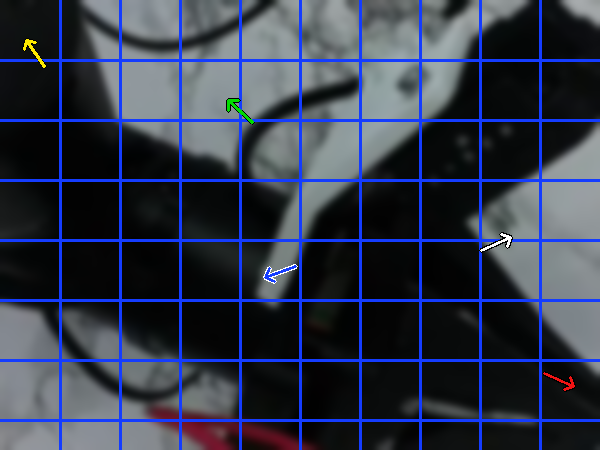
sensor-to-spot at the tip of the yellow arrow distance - 14.5 cm
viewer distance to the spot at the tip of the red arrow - 22.3 cm
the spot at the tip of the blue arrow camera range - 19.5 cm
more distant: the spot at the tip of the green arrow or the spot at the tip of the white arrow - the spot at the tip of the green arrow
